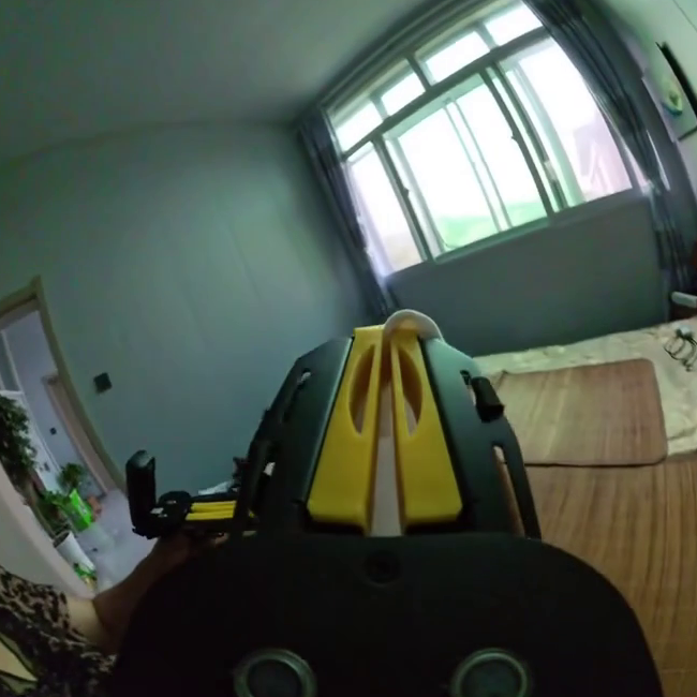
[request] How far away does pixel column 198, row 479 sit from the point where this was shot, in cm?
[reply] 224.8
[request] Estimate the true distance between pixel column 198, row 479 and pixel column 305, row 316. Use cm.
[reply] 189.5
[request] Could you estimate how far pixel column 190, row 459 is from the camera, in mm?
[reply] 2252
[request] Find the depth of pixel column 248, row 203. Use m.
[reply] 2.971
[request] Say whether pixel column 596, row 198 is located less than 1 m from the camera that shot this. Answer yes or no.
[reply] No
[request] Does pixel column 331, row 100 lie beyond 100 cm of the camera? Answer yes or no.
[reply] Yes
